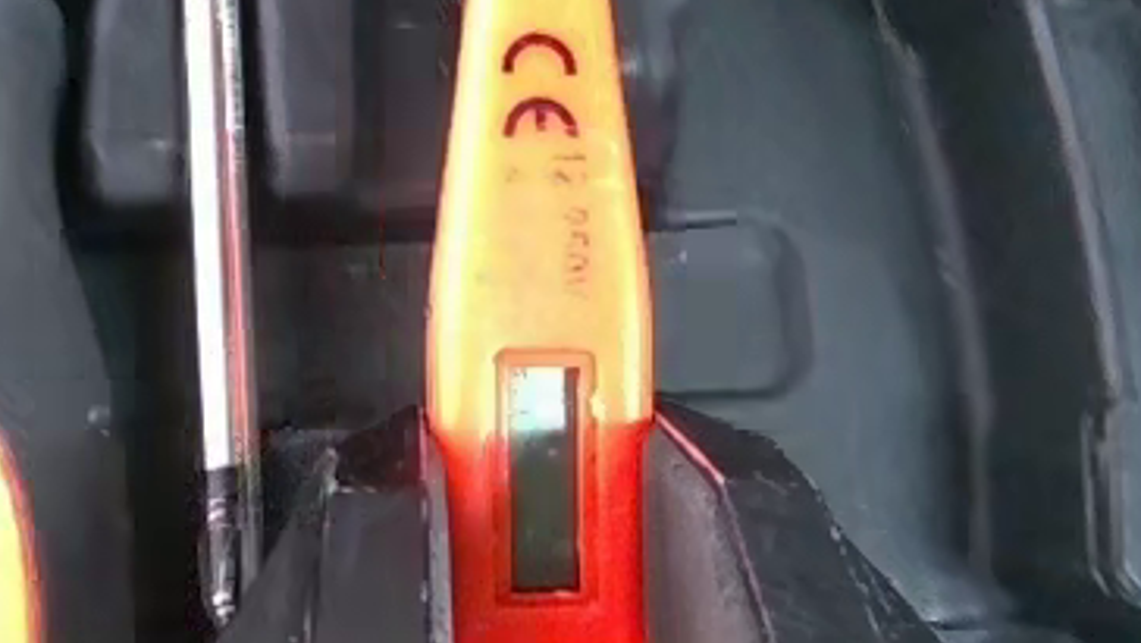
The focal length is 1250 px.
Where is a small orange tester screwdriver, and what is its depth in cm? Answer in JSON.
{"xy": [531, 349], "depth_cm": 8.9}
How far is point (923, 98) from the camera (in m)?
0.134
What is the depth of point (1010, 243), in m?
0.128
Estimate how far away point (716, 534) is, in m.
0.076
